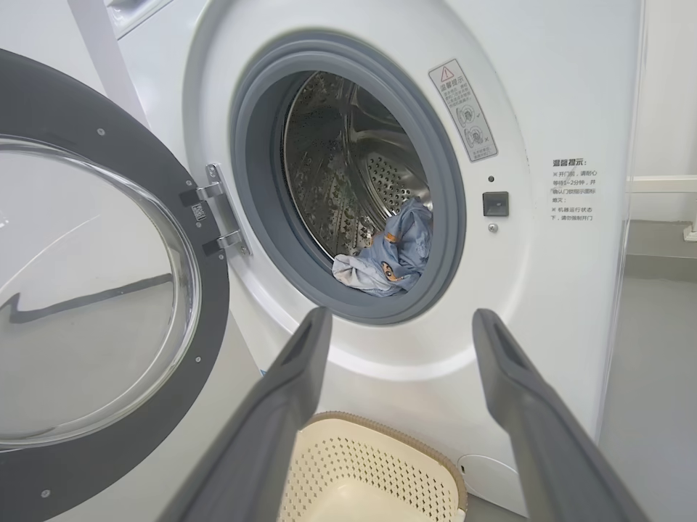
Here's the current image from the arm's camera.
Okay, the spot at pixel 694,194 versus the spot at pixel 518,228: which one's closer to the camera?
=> The spot at pixel 518,228
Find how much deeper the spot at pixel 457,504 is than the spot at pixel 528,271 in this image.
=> About 8.9 cm
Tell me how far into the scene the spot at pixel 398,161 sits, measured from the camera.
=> About 74.0 cm
